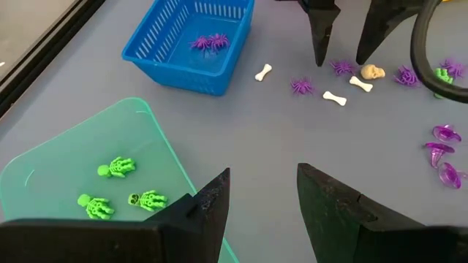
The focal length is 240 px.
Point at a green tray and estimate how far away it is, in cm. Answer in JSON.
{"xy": [51, 174], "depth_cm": 21.5}
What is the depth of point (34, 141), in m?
0.27
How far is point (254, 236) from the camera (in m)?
0.21
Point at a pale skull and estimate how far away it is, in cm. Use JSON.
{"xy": [373, 72], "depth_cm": 26.3}
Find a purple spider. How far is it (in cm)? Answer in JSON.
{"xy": [344, 68], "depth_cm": 27.7}
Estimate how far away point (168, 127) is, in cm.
26.5
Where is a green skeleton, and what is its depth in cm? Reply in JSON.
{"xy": [98, 209], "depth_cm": 21.9}
